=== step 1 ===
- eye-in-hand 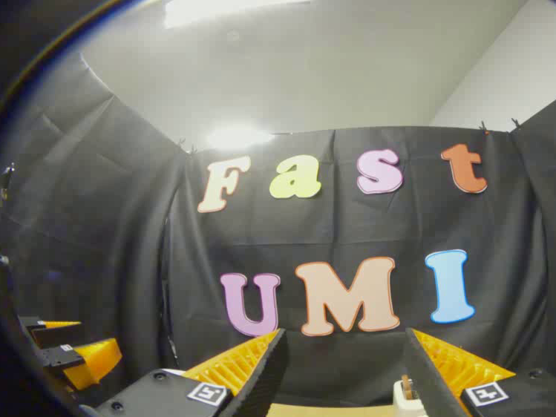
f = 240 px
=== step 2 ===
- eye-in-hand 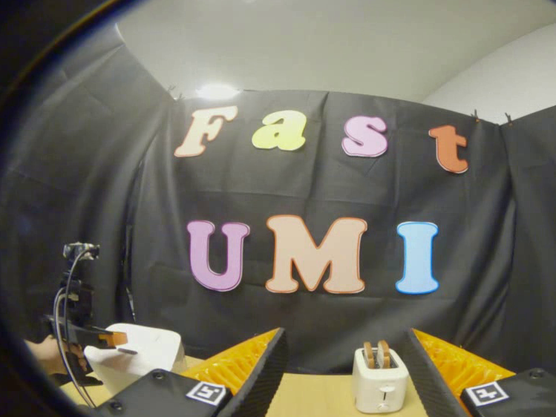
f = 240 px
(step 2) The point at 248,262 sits 0.866 m from the camera.
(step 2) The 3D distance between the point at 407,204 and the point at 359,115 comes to 0.548 m.
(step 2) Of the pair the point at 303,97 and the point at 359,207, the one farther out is the point at 303,97.
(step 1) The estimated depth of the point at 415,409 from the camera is 0.284 m.
